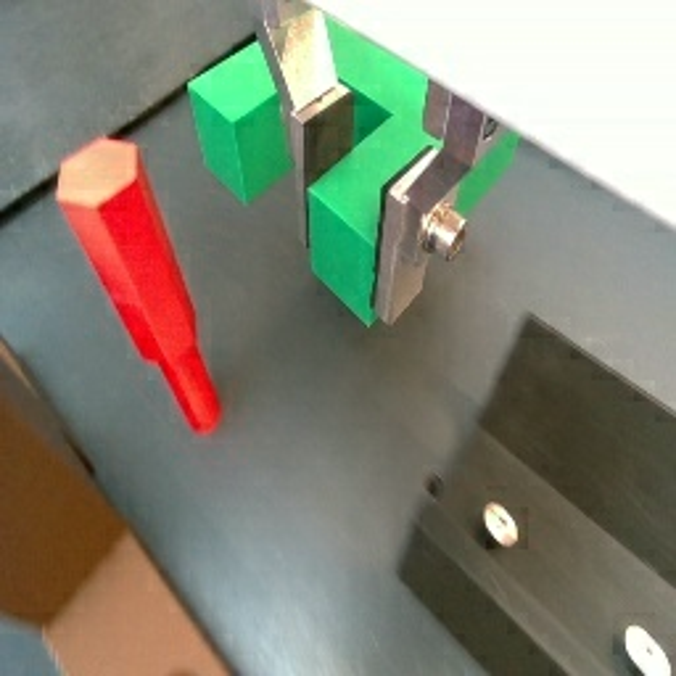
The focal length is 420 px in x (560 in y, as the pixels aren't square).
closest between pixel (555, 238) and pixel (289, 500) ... pixel (289, 500)
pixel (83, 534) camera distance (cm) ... 12
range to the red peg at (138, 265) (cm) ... 12
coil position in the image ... Not in this picture
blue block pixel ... Not visible
